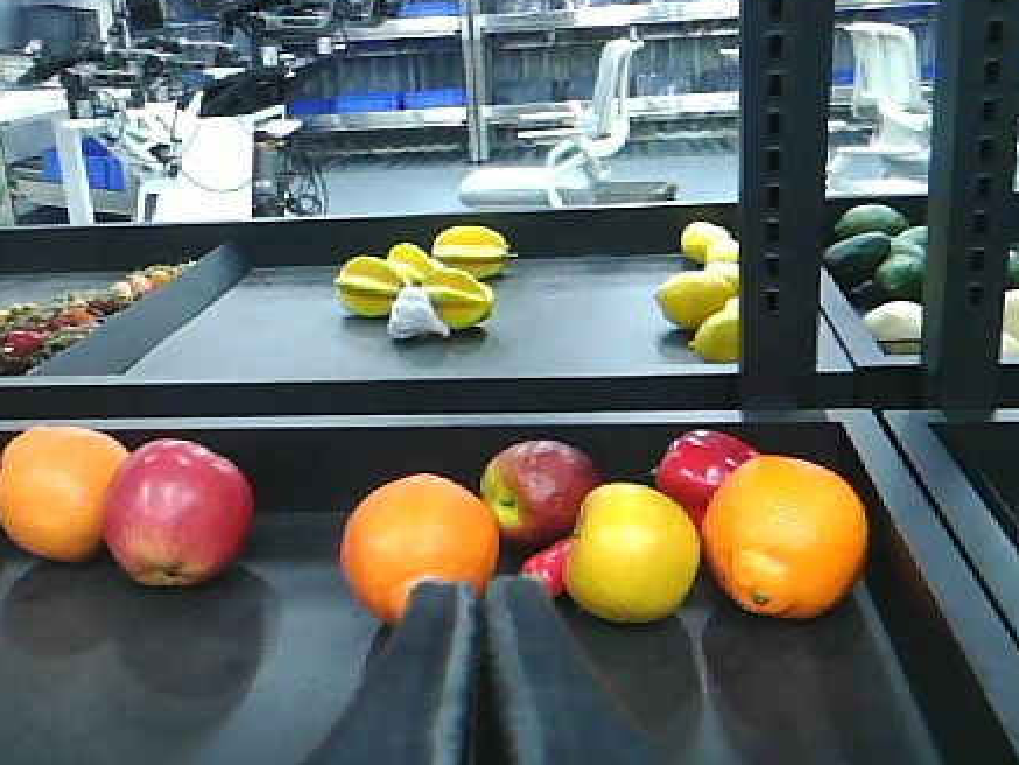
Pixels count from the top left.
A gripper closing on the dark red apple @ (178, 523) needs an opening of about 3.6 inches.
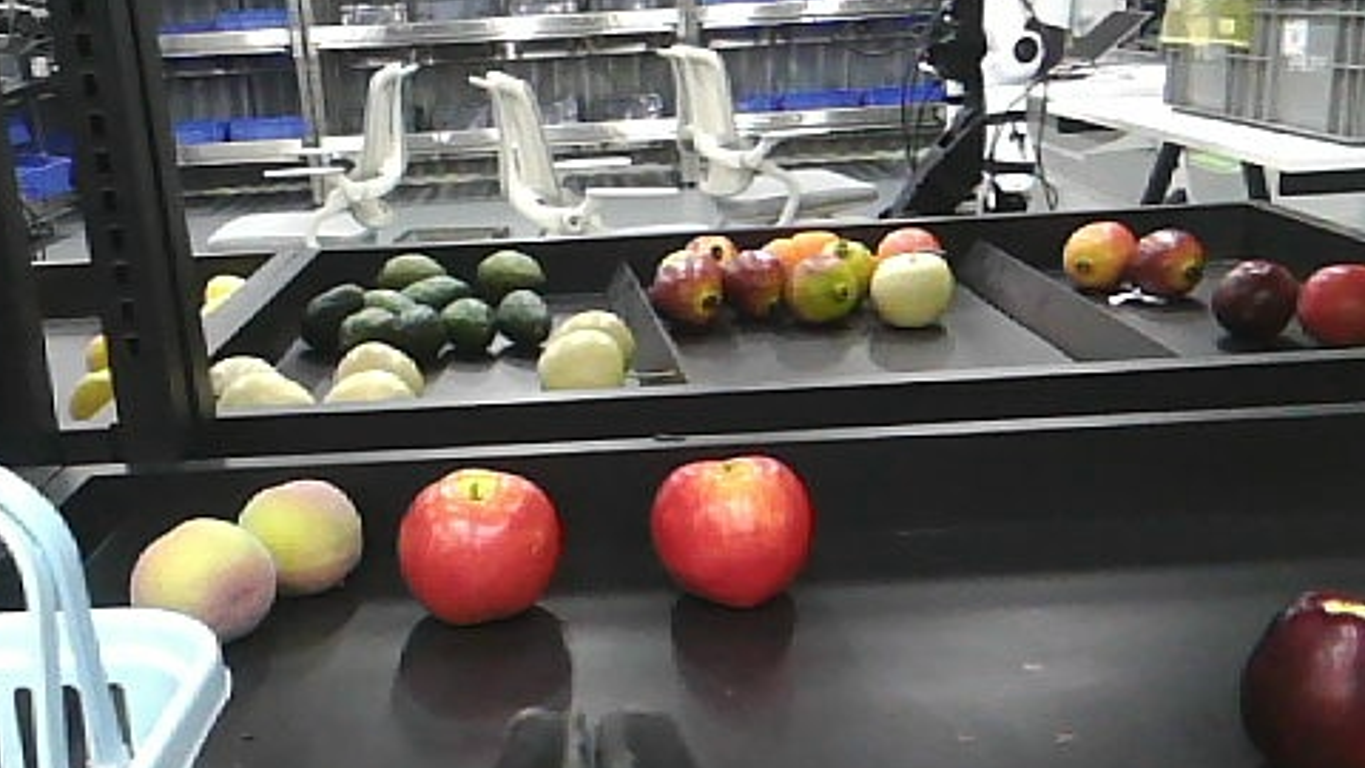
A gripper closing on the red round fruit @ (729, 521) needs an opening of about 3.8 inches.
